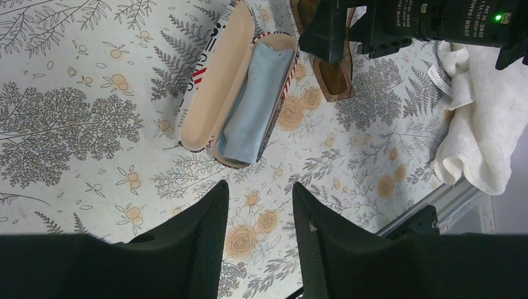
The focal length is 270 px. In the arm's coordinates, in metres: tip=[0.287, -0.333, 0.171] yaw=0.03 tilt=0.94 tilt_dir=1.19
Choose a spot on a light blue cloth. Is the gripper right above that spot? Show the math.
Light blue cloth: pixel (241, 138)
Spot straight below the gripper: (192, 163)
Offset right in the image ≈ 0.041 m
Offset up in the image ≈ 0.027 m
Image right, in the arm's axes = (cos(yaw), sin(yaw)) = (cos(0.03), sin(0.03)) = (1.000, 0.030)
Image up, in the arm's axes = (-sin(yaw), cos(yaw)) = (-0.030, 1.000)
Move = offset right × image right + offset up × image up = 0.041 × (1.000, 0.030) + 0.027 × (-0.030, 1.000) = (0.040, 0.028) m
Goal = tip + move = (0.287, -0.333) + (0.040, 0.028) = (0.327, -0.305) m
Distance to move = √(0.040² + 0.028²) = 0.049 m
Lined up (within 0.02 m)? 0.049 ≥ 0.02, so no
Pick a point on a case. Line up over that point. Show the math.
Case: pixel (220, 70)
Spot straight below the gripper: (192, 163)
Offset right in the image ≈ 0.027 m
Offset up in the image ≈ 0.100 m
Image right, in the arm's axes = (cos(yaw), sin(yaw)) = (cos(0.03), sin(0.03)) = (1.000, 0.030)
Image up, in the arm's axes = (-sin(yaw), cos(yaw)) = (-0.030, 1.000)
Move = offset right × image right + offset up × image up = 0.027 × (1.000, 0.030) + 0.100 × (-0.030, 1.000) = (0.024, 0.101) m
Goal = tip + move = (0.287, -0.333) + (0.024, 0.101) = (0.311, -0.232) m
Distance to move = √(0.024² + 0.101²) = 0.104 m
Already lined up (within 0.02 m)? 0.104 ≥ 0.02, so no
